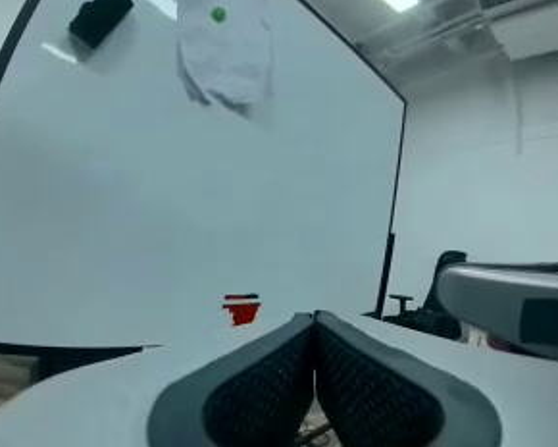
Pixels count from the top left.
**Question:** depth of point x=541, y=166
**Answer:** The camera is separated from point x=541, y=166 by 1928mm.

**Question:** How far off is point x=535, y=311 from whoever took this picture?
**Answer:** Seen from the camera, point x=535, y=311 lies at a depth of 91mm.

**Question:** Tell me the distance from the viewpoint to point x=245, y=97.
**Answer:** The camera sees point x=245, y=97 at a depth of 576mm.

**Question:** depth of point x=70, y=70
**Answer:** In camera coordinates, point x=70, y=70 has a depth of 378mm.

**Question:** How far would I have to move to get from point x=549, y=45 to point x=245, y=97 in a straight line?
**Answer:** The distance of point x=549, y=45 from point x=245, y=97 is about 2839mm.

